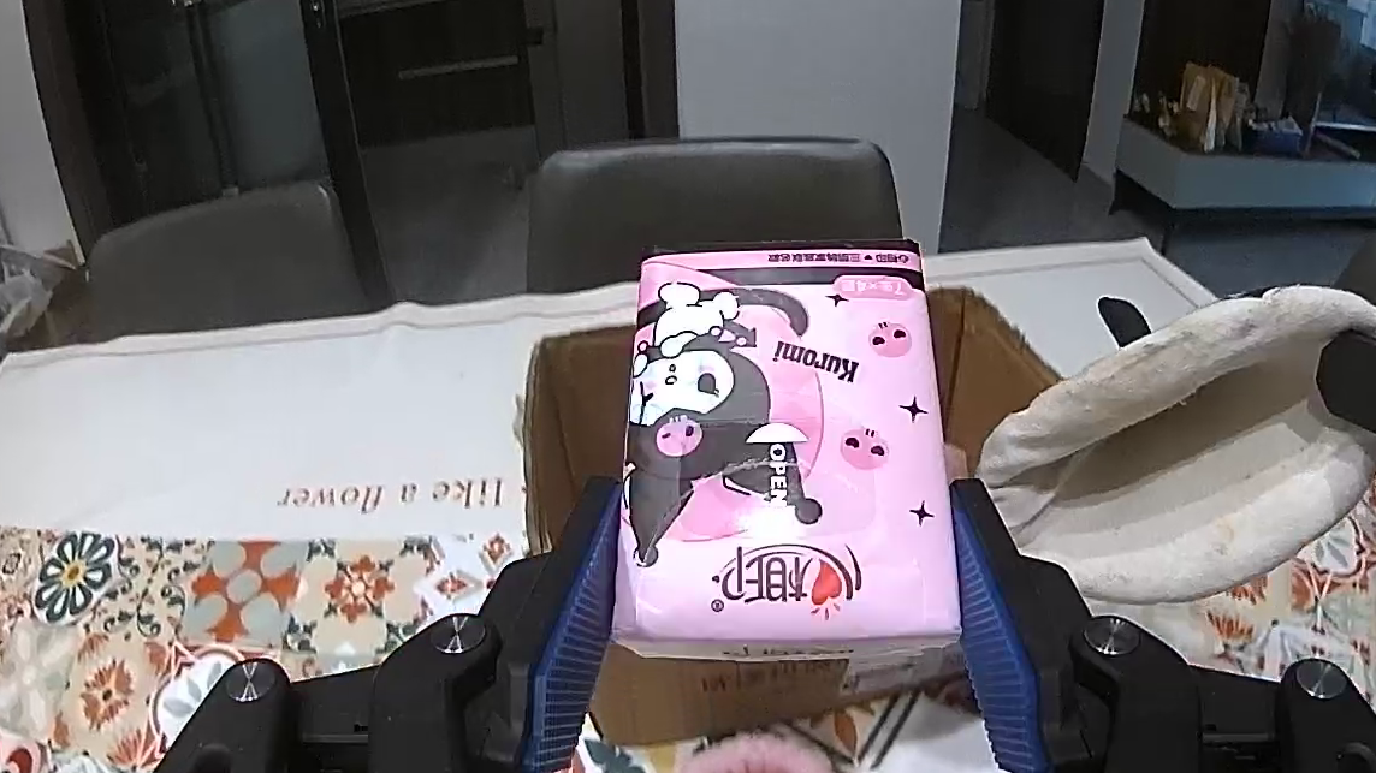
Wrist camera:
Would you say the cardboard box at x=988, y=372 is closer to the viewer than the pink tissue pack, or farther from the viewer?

Farther.

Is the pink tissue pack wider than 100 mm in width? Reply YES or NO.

NO.

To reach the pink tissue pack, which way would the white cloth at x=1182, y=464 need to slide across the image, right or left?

Left.

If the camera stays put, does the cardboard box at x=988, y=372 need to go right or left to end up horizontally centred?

Left.

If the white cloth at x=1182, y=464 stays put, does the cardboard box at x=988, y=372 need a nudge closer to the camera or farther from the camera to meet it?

Closer.

